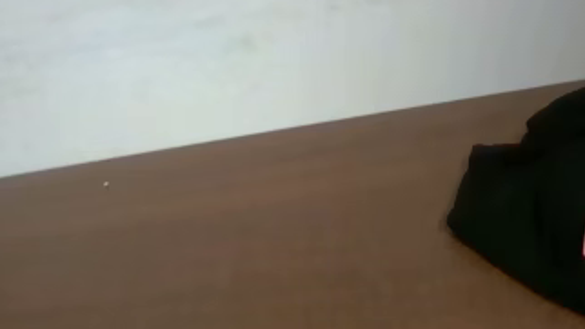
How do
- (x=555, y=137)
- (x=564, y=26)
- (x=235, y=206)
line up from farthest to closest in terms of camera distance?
(x=564, y=26) > (x=235, y=206) > (x=555, y=137)

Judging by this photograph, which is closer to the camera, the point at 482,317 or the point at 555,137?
the point at 482,317

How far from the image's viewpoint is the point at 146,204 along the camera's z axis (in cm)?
53.8

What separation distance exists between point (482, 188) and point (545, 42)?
0.249m

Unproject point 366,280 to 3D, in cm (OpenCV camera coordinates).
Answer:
(4.8, 7.6, 38.4)

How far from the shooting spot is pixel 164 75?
610 millimetres

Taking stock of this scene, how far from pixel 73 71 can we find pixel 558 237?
485 millimetres

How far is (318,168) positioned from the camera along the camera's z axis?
0.538 meters

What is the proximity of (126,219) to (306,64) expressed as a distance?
9.26 inches

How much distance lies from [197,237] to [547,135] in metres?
0.278

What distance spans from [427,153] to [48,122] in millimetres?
402

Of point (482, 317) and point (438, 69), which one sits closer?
point (482, 317)

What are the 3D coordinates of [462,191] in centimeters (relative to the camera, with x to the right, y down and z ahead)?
(12.5, 2.1, 44.0)

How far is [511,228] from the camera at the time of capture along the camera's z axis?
37.3cm

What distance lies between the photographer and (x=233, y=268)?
42.4cm

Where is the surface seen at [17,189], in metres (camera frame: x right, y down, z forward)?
(-0.296, 0.027, 0.619)

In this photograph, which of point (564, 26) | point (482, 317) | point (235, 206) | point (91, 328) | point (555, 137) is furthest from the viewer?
point (564, 26)

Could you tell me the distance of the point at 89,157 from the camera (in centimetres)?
65.3

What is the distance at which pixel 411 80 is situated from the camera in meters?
0.610

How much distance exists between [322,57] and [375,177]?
6.24 inches

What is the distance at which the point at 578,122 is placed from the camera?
0.441 metres

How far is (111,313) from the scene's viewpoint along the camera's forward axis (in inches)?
15.80

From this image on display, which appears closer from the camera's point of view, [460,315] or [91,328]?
[460,315]
